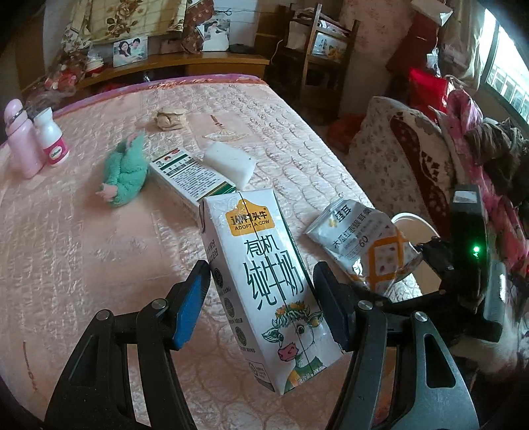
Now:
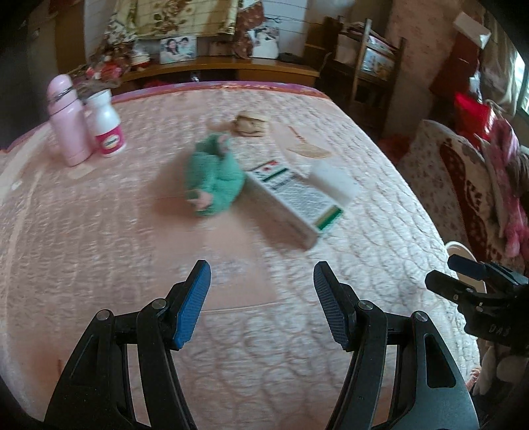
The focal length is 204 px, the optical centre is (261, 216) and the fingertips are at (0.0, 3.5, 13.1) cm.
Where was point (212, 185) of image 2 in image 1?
[117, 178]
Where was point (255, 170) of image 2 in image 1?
[157, 160]
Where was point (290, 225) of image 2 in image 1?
[184, 205]
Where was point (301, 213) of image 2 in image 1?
[188, 193]
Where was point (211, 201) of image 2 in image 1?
[116, 192]
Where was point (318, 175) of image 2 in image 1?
[210, 156]
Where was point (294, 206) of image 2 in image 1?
[183, 187]
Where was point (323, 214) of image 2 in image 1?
[209, 191]
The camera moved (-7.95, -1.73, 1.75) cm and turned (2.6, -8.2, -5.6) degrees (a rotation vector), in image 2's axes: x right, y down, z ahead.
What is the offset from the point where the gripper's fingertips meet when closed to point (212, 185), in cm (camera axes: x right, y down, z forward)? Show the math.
Same point in image 1: (117, 178)
Lens distortion: too large to triangulate
Depth: about 18.5 cm
Right of the camera: about -4.6 cm
Down from the camera: about -2.9 cm
From the fingertips = (right, down, depth) - fingertips = (-4.6, -2.9, 18.5) - (0.0, 3.5, 13.1) = (-4.6, -6.4, 5.4) cm
Between the fingers? no
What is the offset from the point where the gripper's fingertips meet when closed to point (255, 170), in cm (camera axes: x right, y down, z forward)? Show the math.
Same point in image 1: (157, 160)
Lens distortion: too large to triangulate
Depth: about 21.8 cm
Right of the camera = (x - centre x) * depth / focal length = (255 - 261) * 21.8 / 204 = -0.6 cm
Down from the camera = (y - centre y) * depth / focal length = (170 - 216) * 21.8 / 204 = -4.9 cm
From the fingertips = (right, down, depth) - fingertips = (-0.6, -4.9, 21.8) - (0.0, 3.5, 13.1) = (-0.6, -8.4, 8.7) cm
Between the fingers? no
